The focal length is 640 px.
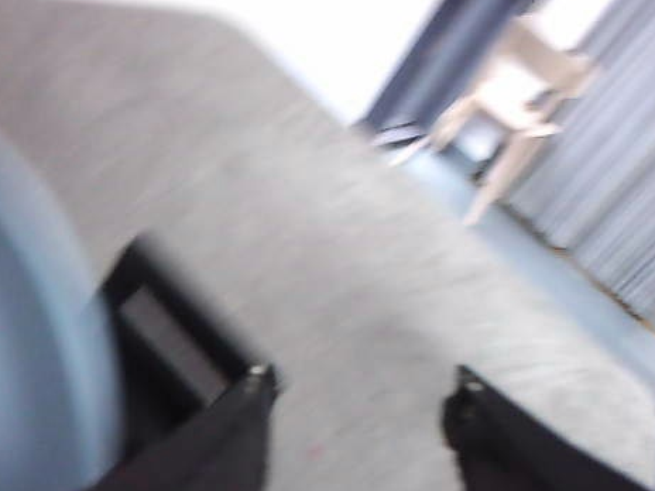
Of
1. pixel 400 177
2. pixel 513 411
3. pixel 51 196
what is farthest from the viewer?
pixel 400 177

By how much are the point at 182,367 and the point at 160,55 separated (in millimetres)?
463

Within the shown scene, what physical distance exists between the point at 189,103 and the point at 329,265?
23.5 cm

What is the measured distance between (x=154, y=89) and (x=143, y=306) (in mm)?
356

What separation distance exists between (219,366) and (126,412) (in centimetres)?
5.7

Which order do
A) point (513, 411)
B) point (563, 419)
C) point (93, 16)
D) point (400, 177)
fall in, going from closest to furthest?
point (513, 411)
point (563, 419)
point (93, 16)
point (400, 177)

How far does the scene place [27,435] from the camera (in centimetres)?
20.5

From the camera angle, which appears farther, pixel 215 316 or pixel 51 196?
pixel 51 196

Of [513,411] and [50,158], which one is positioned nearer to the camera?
[513,411]

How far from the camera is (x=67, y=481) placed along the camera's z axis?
197 mm

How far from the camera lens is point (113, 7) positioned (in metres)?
0.733

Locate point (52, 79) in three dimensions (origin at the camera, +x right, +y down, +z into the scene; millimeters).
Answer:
(-235, -143, 571)

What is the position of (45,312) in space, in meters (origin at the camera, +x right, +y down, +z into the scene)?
(-0.089, 0.021, 0.208)

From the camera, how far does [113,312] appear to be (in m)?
0.364

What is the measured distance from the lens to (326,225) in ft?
2.097

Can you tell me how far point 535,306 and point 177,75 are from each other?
48.4cm

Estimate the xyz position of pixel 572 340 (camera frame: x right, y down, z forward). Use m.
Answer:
(0.287, 0.112, 0.737)

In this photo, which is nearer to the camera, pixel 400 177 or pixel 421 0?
pixel 400 177

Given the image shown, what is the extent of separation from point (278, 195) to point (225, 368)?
12.58 inches

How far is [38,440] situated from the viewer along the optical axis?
203mm

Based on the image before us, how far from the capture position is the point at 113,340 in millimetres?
361

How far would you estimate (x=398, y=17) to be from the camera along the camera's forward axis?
4.264 ft

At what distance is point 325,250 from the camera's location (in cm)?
60.4
